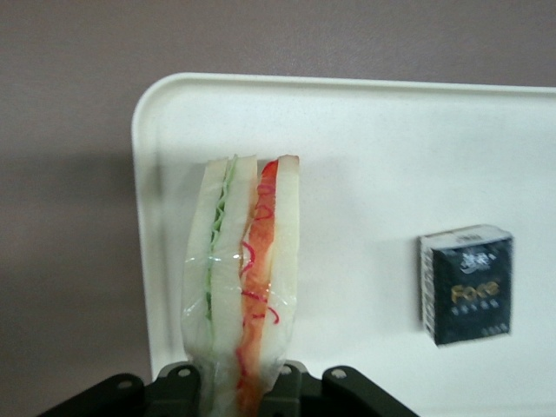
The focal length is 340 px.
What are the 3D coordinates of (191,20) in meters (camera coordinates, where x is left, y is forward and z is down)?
(0.051, 0.194, -0.111)

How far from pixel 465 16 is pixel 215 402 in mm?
245

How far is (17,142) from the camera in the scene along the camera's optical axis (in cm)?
20.2

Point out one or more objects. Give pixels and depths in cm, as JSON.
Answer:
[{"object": "small black box", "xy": [466, 284], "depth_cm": 22.5}, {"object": "tray", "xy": [365, 130], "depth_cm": 21.6}]

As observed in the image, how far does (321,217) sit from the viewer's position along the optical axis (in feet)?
0.743

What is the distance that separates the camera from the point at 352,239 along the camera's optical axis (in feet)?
0.762

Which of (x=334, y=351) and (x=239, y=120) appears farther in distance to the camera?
(x=334, y=351)

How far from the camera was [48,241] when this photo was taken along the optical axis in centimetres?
21.8

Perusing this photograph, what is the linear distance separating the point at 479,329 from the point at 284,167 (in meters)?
0.189

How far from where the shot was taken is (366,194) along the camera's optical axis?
226 mm

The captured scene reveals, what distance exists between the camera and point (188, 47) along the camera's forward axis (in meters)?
0.197

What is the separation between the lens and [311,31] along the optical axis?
0.657ft

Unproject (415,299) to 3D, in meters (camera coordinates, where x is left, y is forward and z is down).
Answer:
(-0.100, 0.248, 0.064)

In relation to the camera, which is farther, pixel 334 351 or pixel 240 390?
pixel 334 351

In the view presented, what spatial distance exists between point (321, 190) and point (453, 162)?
0.299ft

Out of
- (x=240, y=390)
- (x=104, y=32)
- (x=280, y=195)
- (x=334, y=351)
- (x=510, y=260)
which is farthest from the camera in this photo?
(x=334, y=351)

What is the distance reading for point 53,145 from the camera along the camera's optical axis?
0.204m

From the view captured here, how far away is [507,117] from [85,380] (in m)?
0.347
